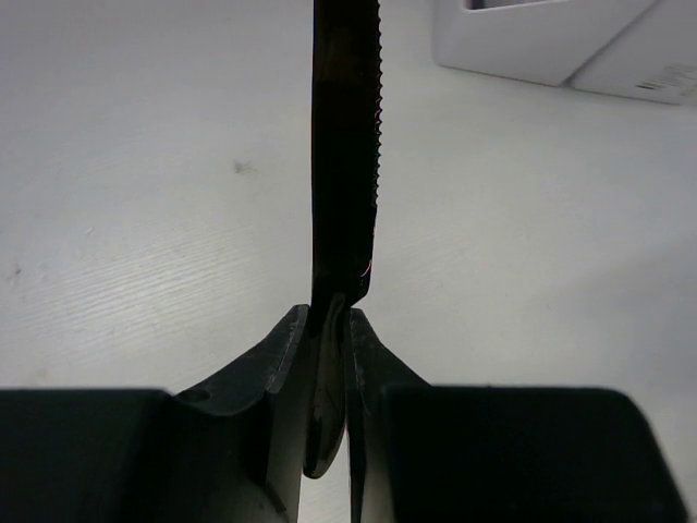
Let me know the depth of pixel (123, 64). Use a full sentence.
The camera is separated from pixel (123, 64) by 14.6 inches.

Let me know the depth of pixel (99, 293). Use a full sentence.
The camera is separated from pixel (99, 293) by 13.0 inches.

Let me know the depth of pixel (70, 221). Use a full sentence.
The camera is separated from pixel (70, 221) by 13.3 inches.

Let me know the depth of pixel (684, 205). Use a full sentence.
The camera is separated from pixel (684, 205) by 17.4 inches.

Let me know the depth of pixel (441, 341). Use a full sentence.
The camera is separated from pixel (441, 341) by 14.5 inches.

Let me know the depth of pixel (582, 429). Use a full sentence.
The camera is separated from pixel (582, 429) by 1.3 inches.

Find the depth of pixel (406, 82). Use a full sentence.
From where the picture was taken, pixel (406, 82) is about 16.3 inches away.

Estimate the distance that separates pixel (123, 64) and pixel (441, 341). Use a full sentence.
The real-world distance between pixel (123, 64) and pixel (441, 341) is approximately 14.5 inches.

